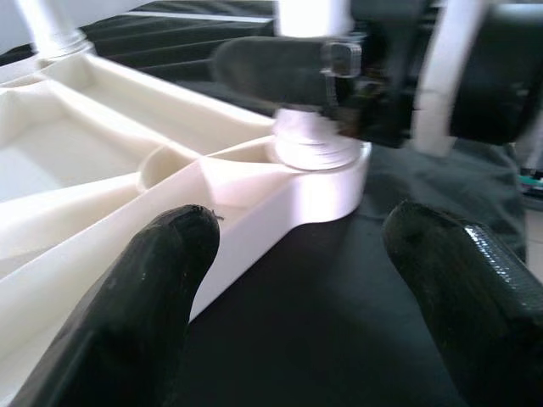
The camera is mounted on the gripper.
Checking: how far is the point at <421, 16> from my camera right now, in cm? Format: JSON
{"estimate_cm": 10.4}
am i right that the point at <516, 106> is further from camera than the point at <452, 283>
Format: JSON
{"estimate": true}
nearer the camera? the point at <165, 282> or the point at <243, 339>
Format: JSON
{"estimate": "point at <165, 282>"}
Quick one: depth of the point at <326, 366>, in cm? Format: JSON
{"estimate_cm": 14.5}
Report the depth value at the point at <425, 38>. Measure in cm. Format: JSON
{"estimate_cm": 10.6}
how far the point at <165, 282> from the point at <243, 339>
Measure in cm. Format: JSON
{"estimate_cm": 10.2}
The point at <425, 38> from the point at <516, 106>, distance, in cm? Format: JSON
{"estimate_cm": 3.4}
